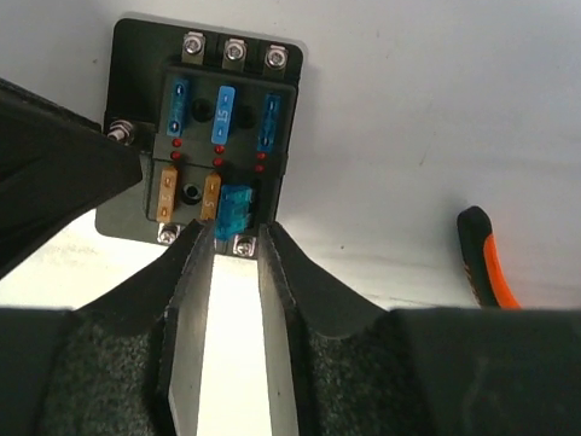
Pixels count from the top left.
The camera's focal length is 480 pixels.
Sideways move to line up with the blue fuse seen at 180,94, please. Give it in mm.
Relative to the jaws, the side-to-side position of the blue fuse seen at 180,94 is 16 mm left.

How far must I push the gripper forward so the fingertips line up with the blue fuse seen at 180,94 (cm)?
To be level with the blue fuse seen at 180,94, the gripper must still advance 4.2 cm.

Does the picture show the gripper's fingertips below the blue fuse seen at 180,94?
Yes.

